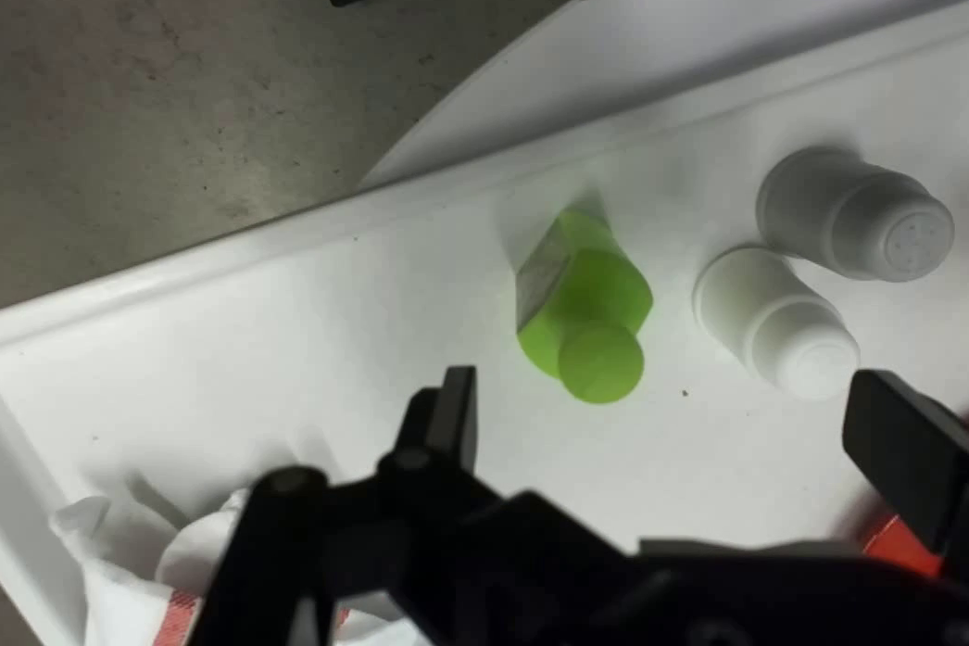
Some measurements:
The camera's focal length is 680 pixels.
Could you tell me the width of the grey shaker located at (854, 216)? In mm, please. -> about 40 mm
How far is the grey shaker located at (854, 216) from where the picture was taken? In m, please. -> about 0.214 m
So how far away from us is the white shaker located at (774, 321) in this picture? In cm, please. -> about 22.5 cm
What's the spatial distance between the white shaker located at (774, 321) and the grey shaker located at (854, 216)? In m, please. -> about 0.041 m
